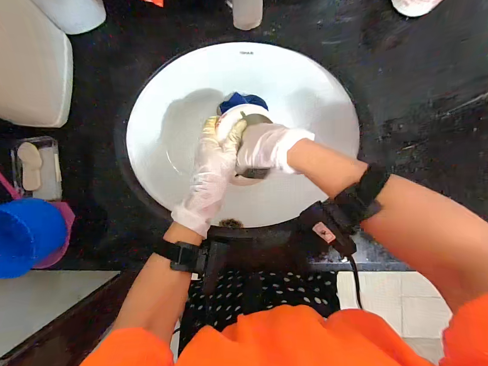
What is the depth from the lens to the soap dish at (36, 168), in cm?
41.2
